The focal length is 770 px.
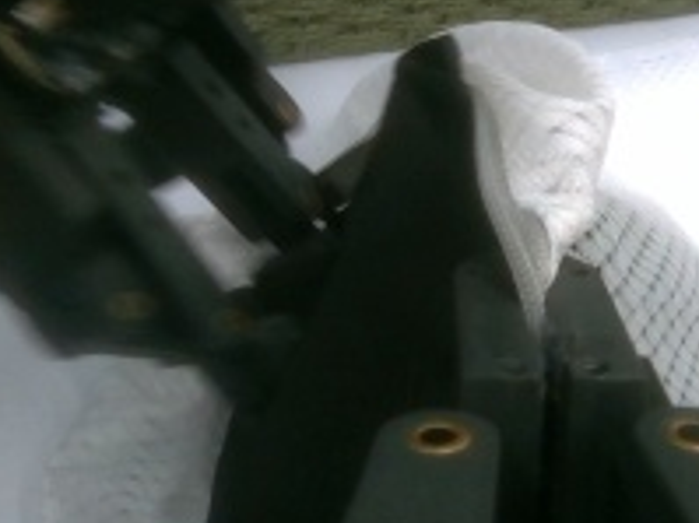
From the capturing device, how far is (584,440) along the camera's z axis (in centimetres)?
7.6

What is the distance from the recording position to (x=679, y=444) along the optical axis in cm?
6.5

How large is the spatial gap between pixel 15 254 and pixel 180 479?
0.106 meters

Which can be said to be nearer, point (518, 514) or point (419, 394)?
point (518, 514)

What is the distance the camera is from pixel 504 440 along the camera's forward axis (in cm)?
7.7

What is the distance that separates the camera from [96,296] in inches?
5.49

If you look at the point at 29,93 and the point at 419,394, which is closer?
the point at 419,394

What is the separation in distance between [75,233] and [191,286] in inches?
0.84

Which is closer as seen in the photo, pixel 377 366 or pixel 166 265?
pixel 377 366

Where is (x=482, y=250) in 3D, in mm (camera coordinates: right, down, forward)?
(20, -2, 113)

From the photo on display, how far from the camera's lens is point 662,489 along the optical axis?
0.060m

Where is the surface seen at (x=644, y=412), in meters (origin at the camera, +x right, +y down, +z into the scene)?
(0.031, 0.016, 0.076)

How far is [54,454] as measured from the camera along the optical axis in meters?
0.238

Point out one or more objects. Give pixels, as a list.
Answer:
- mesh (542, 135)

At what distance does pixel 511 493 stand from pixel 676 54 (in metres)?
0.396

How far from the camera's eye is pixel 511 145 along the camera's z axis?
0.131m

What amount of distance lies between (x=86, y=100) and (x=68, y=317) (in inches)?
1.51

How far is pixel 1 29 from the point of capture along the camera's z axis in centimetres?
12.6
